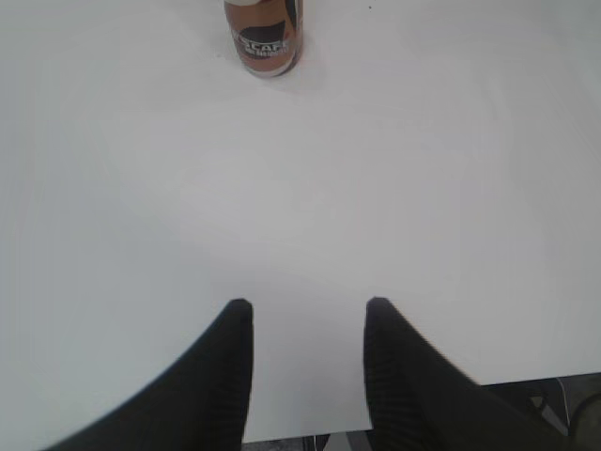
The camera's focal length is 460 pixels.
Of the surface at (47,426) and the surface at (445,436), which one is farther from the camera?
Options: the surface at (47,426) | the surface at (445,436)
the surface at (47,426)
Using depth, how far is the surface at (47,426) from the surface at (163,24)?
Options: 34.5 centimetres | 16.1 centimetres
34.5 centimetres
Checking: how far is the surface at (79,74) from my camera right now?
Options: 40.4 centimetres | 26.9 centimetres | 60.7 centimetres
40.4 centimetres
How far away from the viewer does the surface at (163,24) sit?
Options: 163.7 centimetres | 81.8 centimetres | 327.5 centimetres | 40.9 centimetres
40.9 centimetres
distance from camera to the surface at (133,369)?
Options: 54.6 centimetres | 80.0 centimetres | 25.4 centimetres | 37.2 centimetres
37.2 centimetres
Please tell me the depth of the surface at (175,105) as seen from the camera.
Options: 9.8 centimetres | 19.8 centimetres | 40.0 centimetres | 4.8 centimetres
40.0 centimetres
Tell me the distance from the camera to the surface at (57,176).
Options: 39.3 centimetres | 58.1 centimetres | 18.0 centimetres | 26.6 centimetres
39.3 centimetres
